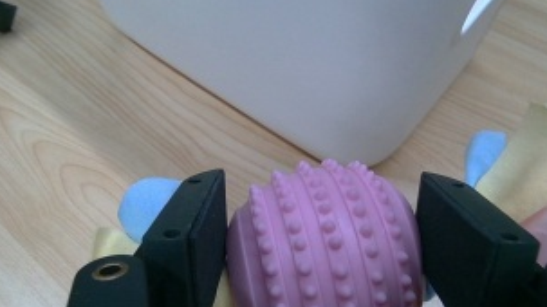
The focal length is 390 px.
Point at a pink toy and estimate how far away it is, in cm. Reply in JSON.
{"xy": [324, 253], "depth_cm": 8.7}
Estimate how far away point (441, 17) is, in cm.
13.7
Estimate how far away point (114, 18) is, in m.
0.273
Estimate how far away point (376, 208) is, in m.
0.093
